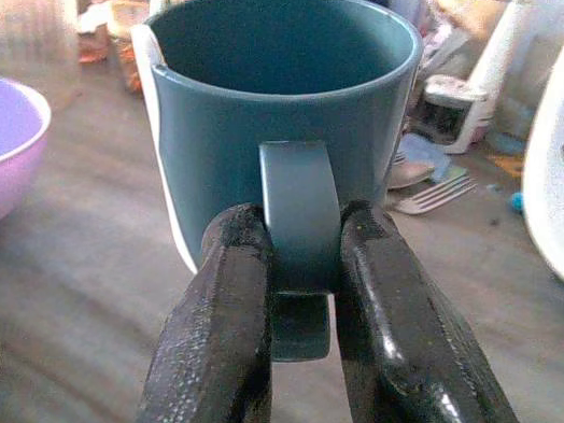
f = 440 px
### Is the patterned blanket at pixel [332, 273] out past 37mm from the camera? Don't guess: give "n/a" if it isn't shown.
n/a

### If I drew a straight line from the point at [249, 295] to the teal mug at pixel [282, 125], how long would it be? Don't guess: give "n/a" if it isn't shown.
42mm

